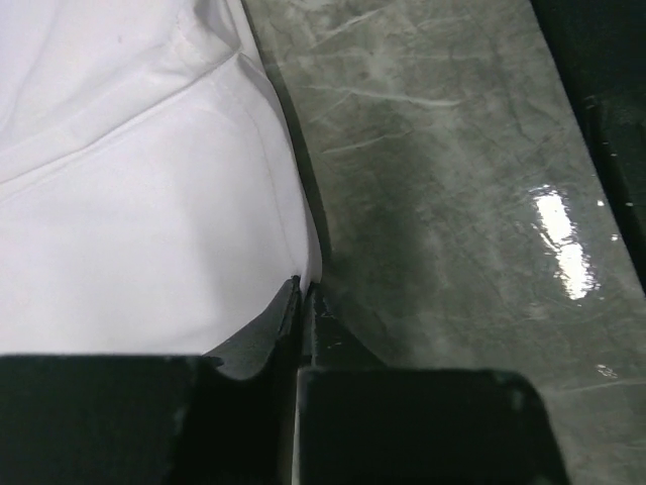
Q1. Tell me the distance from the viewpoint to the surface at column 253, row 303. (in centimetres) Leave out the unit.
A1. 16.1

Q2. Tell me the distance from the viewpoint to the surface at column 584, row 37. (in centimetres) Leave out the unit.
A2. 11.7

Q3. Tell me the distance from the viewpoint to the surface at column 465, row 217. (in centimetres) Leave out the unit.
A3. 13.4

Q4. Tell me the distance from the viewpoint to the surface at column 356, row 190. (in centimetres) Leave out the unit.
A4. 14.5

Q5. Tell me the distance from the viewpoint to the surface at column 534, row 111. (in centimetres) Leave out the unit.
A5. 12.4

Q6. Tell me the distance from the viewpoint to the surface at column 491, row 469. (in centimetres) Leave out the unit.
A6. 2.9

